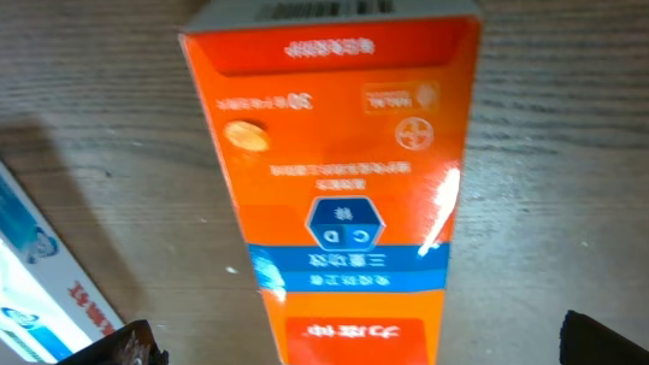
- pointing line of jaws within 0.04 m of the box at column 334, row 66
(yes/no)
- no
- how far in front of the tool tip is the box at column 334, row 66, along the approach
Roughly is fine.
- approximately 0.02 m
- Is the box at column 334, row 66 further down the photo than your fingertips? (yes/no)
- no
